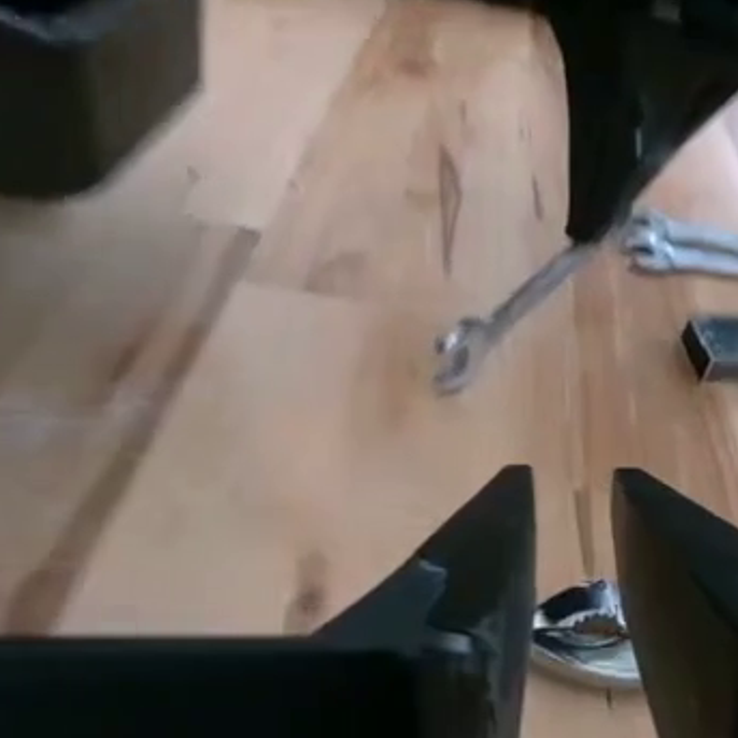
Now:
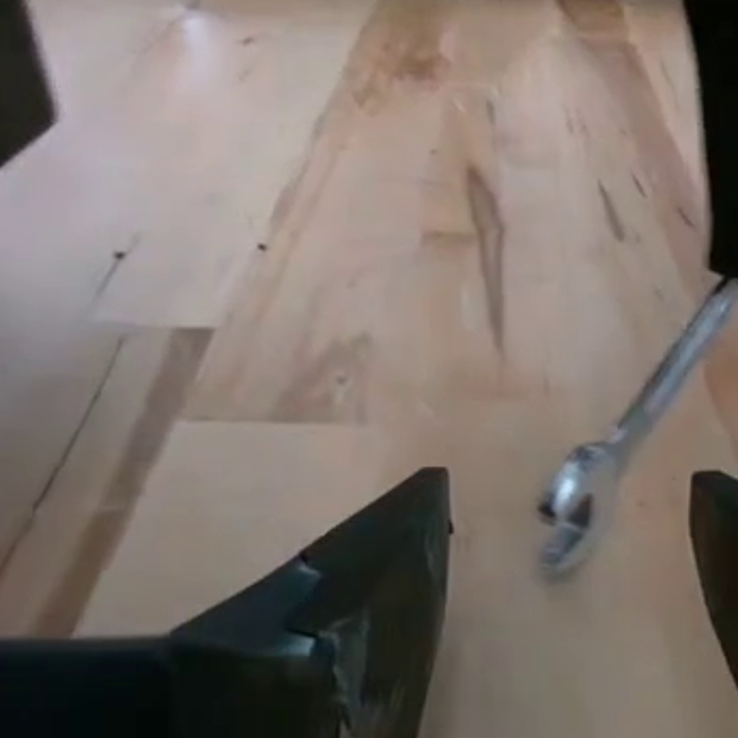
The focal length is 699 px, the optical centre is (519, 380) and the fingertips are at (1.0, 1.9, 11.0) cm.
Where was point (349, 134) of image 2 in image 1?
[356, 110]
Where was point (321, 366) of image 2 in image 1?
[330, 263]
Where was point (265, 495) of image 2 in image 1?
[293, 330]
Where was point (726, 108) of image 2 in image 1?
[580, 138]
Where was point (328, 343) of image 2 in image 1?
[335, 250]
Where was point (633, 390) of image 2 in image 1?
[507, 298]
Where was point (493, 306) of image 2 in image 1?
[446, 244]
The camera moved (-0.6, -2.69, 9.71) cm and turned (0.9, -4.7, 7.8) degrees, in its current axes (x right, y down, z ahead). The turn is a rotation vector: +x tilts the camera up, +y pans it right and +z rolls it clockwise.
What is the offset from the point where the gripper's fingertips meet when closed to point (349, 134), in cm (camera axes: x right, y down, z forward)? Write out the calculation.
In image 1: (356, 110)
Lens distortion: small
Without the rotation = (356, 110) rotated by (-0.9, 4.7, -7.8) degrees = (383, 147)
Shift in x = 383 − 349 = 34 px
Pixels from centre = 383 − 519 = -136 px
Depth = (focal length × move right − pixels from centre × move ahead) ÷ shift = (699 × (-0.6) − (-136) × 9.71) ÷ 34 = (-419.4 − (-1320.56)) ÷ 34 = 901.16 ÷ 34 = 26.5 cm
Right of the camera = (x − centre x) × depth ÷ focal length = (349 − 519) × 26.5 ÷ 699 = -6.4 cm
Down from the camera = (y − centre y) × depth ÷ focal length = (134 − 380) × 26.5 ÷ 699 = -9.3 cm
Offset = (right, down, depth) − fingertips = (-6.4, -9.3, 26.5) − (1.0, 1.9, 11.0) = (-7.4, -11.2, 15.5) cm
Between the fingers? no
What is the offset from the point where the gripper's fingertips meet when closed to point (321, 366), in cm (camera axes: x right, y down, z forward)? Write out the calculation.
In image 1: (330, 263)
Lens distortion: small
Without the rotation = (330, 263) rotated by (-0.9, 4.7, -7.8) degrees = (378, 299)
Shift in y = 299 − 366 = -67 px
Pixels from centre = 299 − 380 = -81 px
Depth = (focal length × move down − pixels from centre × move ahead) ÷ shift = (699 × (-2.69) − (-81) × 9.71) ÷ (-67) = (-1880.31 − (-786.51)) ÷ (-67) = -1093.8 ÷ (-67) = 16.3 cm
Right of the camera = (x − centre x) × depth ÷ focal length = (321 − 519) × 16.3 ÷ 699 = -4.6 cm
Down from the camera = (y − centre y) × depth ÷ focal length = (366 − 380) × 16.3 ÷ 699 = -0.3 cm
Offset = (right, down, depth) − fingertips = (-4.6, -0.3, 16.3) − (1.0, 1.9, 11.0) = (-5.6, -2.2, 5.3) cm
Between the fingers? no
